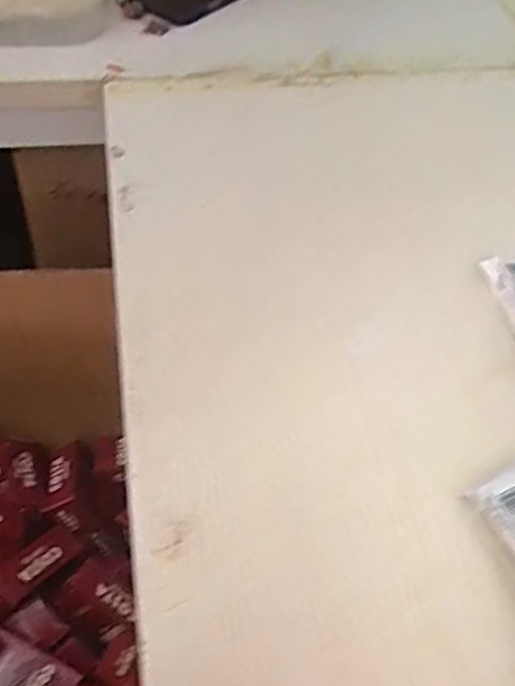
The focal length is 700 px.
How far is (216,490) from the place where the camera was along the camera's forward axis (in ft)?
1.172

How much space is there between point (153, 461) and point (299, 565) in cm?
9.2

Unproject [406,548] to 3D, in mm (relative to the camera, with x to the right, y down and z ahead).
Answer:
(74, 102, 341)

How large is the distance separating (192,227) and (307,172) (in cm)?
9.6

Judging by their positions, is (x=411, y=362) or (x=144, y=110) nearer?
(x=411, y=362)

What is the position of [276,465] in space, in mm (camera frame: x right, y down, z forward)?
(10, 65, 369)

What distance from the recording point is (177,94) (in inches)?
22.87

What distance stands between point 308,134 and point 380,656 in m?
0.378

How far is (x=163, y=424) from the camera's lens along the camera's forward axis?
377mm

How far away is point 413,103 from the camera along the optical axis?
566 millimetres

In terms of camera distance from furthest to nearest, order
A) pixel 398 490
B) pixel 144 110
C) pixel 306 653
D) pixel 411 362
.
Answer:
pixel 144 110 > pixel 411 362 > pixel 398 490 > pixel 306 653

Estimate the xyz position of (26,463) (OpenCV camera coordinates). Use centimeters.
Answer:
(-27.1, 14.2, 82.6)

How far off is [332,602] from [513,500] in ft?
0.336

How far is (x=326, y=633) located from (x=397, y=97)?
0.430 m

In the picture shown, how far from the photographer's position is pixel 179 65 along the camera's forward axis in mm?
653

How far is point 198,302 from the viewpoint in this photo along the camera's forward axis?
43.5 cm

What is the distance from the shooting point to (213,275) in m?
0.448

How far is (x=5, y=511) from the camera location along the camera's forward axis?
775 millimetres

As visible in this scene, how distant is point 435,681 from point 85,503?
23.21 inches

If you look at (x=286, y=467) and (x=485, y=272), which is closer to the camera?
(x=286, y=467)

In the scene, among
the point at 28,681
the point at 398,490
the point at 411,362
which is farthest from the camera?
the point at 28,681

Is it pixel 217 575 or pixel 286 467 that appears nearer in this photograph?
pixel 217 575

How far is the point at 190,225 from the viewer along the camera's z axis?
0.483 metres
